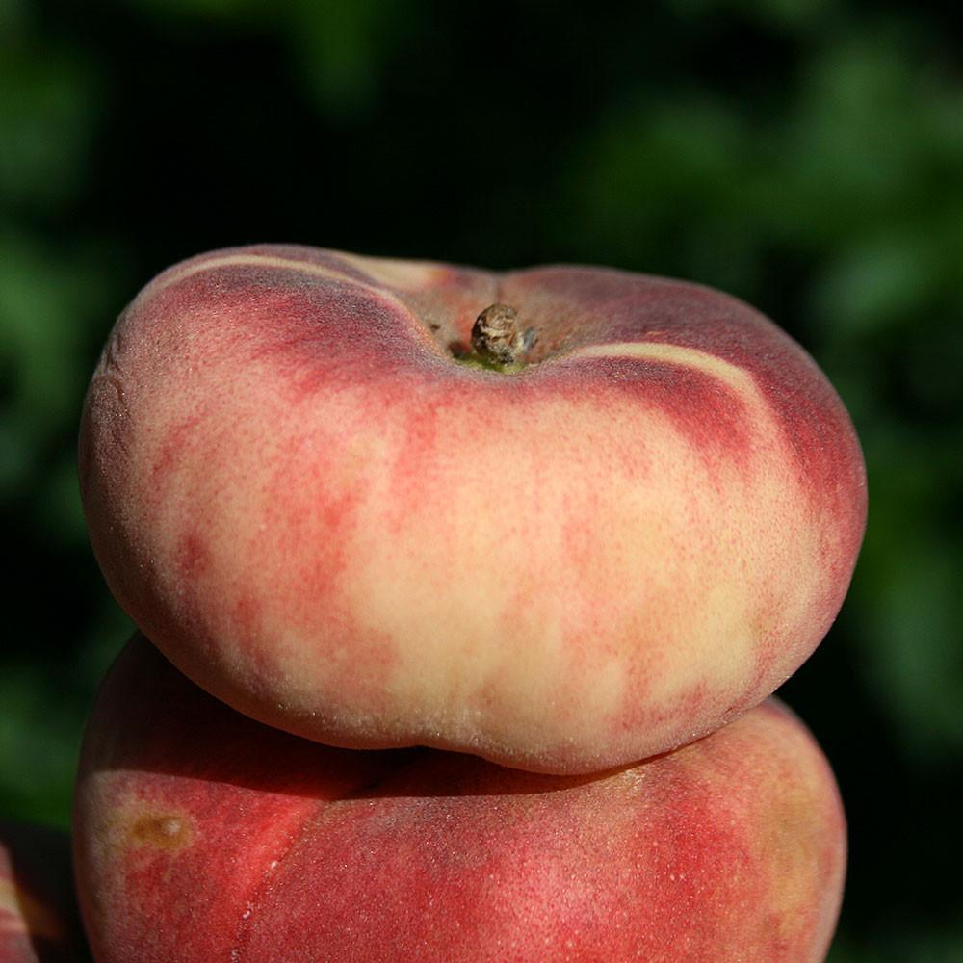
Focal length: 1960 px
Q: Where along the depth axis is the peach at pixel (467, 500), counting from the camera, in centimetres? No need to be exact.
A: around 16 cm
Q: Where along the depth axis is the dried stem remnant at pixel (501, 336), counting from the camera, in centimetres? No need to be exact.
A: around 19 cm
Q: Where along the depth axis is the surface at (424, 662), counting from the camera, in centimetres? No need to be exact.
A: around 17 cm
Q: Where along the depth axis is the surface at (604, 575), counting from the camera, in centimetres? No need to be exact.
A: around 16 cm
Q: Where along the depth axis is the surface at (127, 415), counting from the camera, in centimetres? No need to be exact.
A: around 17 cm
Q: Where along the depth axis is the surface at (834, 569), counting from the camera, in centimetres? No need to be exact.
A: around 18 cm
